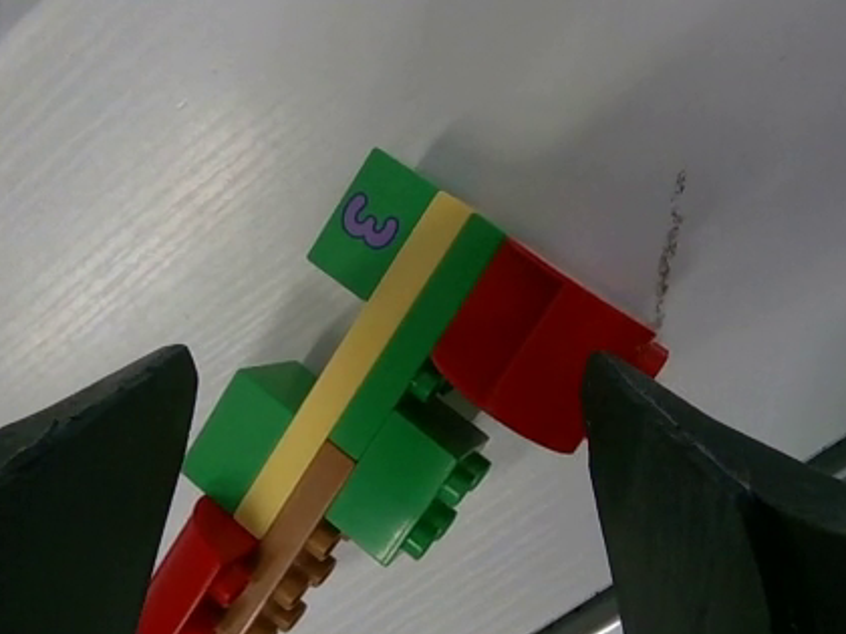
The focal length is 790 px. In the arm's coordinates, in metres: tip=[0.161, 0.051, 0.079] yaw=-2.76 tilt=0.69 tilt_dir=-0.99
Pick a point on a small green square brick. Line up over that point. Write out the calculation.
Small green square brick: at (385, 202)
Going straight down, the gripper lands at: (414, 327)
Gap right in the image ≈ -0.008 m
Gap up in the image ≈ 0.028 m
Image right, in the arm's axes = (cos(yaw), sin(yaw)) = (cos(-2.76), sin(-2.76)) = (-0.928, -0.372)
Image up, in the arm's axes = (-sin(yaw), cos(yaw)) = (0.372, -0.928)
Move = gap right × image right + gap up × image up = -0.008 × (-0.928, -0.372) + 0.028 × (0.372, -0.928) = (0.018, -0.023) m
Target = tip + move = (0.161, 0.051) + (0.018, -0.023) = (0.179, 0.028) m
Distance to move = √(0.018² + (-0.023)²) = 0.029 m
Lined up before the move (within 0.02 m)? 0.029 ≥ 0.02, so no
